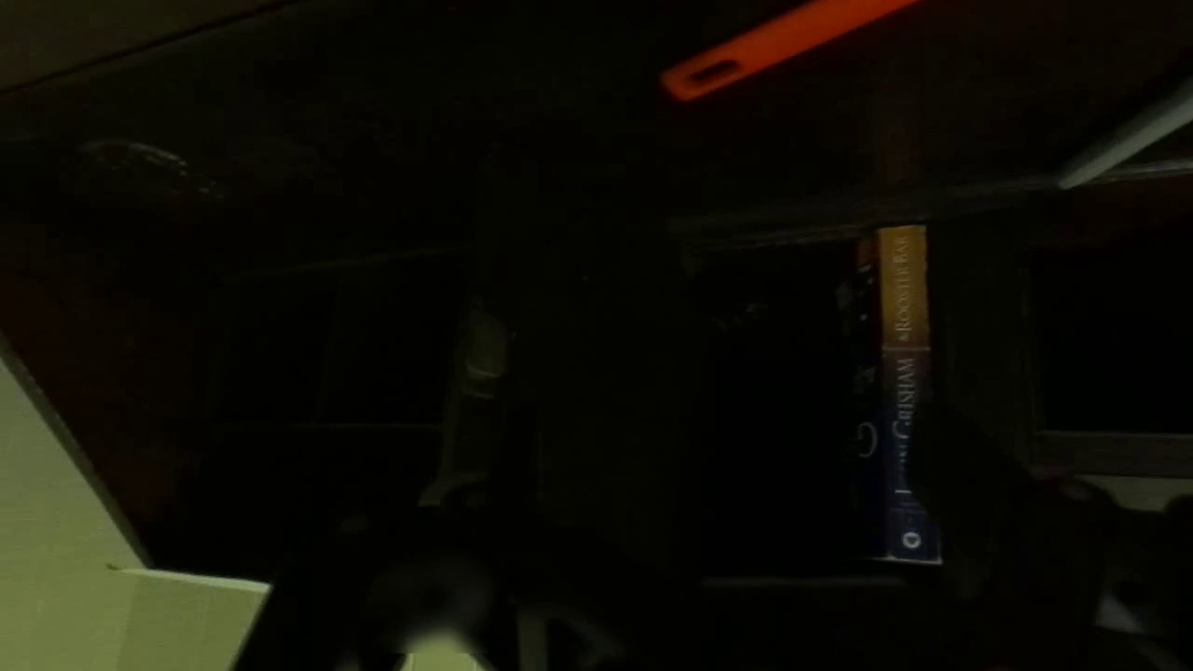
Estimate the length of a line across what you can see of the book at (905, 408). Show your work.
Physical size ≈ 18.6 cm
Endpoints: (898, 228), (912, 560)
Size in pixels = sqrt((912 - 898)^2 + (560 - 228)^2) = 332 px
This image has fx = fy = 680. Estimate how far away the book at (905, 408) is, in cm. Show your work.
Distance from the camera = focal length * physical size / size in pixels = 680 * 18.6 / 332 = 38.1 cm
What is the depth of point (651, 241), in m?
0.44
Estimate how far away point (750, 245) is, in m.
0.44
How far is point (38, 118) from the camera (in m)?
0.38
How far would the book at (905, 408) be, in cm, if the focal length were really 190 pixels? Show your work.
Distance from the camera = focal length * physical size / size in pixels = 190 * 18.6 / 332 = 10.6 cm
